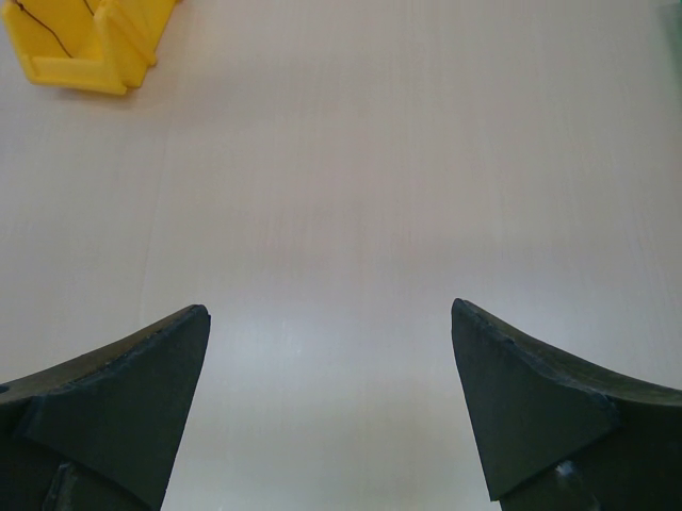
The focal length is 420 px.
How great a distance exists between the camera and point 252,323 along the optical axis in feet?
1.144

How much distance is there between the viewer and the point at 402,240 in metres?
0.347

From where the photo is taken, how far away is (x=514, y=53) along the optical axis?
14.90 inches

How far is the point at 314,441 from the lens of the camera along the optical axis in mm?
314

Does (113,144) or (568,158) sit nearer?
(568,158)

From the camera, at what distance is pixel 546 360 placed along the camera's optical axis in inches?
3.58

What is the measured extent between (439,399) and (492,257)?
0.383 feet

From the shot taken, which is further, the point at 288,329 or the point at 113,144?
the point at 113,144

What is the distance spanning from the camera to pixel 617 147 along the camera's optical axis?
1.107 ft

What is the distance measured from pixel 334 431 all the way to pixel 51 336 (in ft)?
0.889

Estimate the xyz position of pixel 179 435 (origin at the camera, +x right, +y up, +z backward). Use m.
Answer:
(-0.048, -0.052, -0.123)

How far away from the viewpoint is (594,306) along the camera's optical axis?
12.10 inches

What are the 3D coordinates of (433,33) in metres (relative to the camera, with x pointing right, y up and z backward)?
(0.086, 0.215, -0.400)

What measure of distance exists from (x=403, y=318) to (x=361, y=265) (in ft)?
0.180

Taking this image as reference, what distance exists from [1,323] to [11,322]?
0.010 metres

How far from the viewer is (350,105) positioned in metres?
0.392

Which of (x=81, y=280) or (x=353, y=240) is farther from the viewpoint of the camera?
(x=81, y=280)

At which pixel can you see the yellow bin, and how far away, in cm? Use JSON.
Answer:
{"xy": [86, 44], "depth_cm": 47.4}
